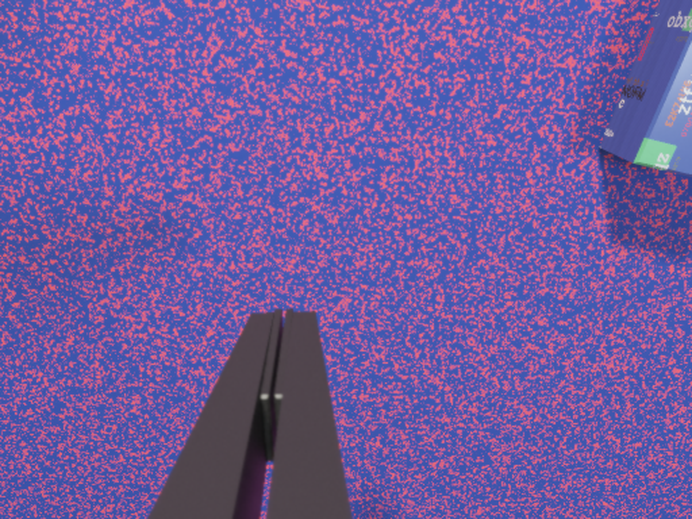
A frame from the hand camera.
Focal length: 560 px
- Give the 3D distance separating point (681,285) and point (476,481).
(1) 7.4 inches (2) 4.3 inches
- 2
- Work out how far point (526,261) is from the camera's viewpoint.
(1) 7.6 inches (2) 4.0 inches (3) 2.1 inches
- 1
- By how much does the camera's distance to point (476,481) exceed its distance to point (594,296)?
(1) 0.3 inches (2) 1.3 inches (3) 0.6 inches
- 2
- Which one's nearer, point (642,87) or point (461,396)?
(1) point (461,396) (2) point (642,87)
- 2
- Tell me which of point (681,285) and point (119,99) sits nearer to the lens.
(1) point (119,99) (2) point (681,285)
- 1
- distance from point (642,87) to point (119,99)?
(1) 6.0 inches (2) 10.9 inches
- 1
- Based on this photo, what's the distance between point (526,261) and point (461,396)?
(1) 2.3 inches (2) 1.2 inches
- 1
